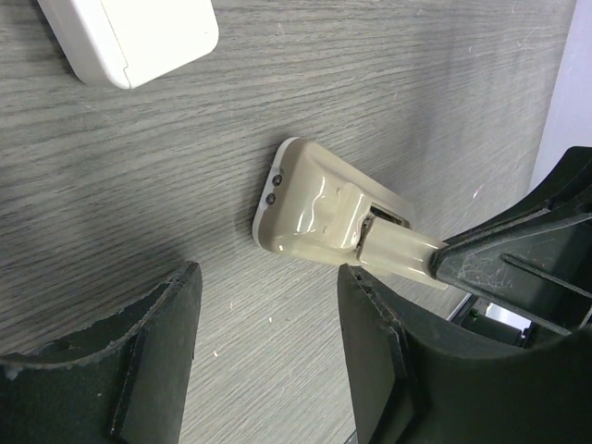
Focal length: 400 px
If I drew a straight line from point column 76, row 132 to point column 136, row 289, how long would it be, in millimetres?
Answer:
55mm.
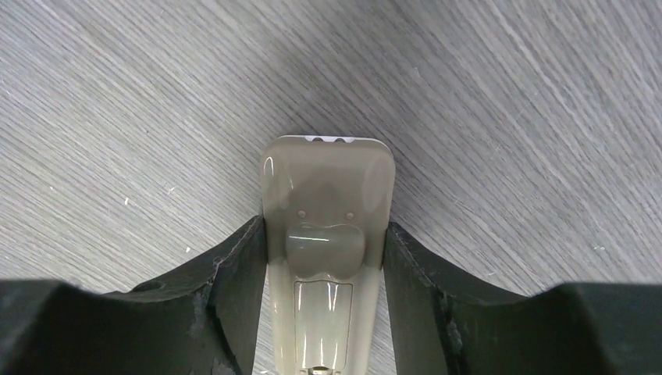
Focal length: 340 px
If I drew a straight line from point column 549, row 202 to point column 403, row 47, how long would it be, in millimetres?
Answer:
91mm.
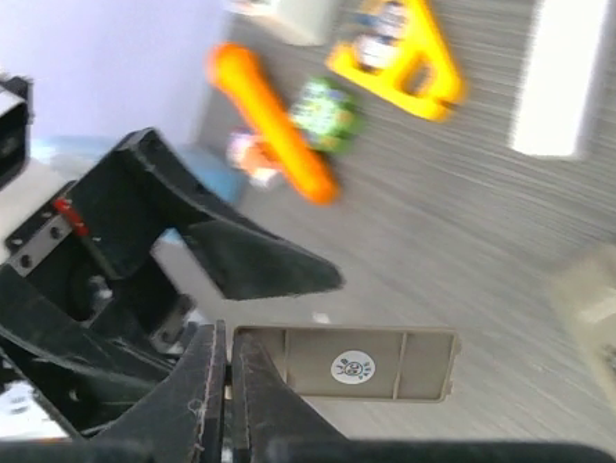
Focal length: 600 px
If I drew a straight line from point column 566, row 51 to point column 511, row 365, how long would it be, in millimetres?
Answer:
196mm.
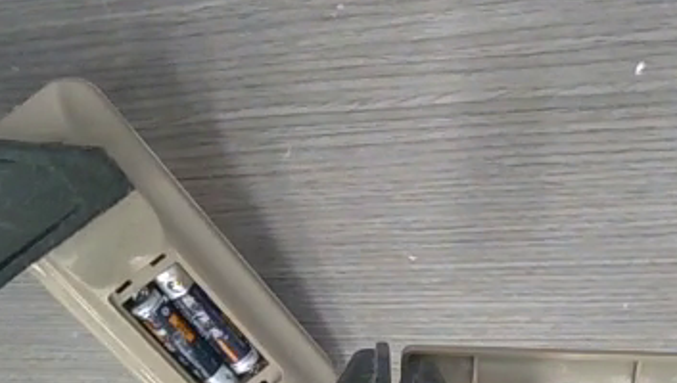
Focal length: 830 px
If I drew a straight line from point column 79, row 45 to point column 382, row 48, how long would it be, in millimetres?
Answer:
105mm.
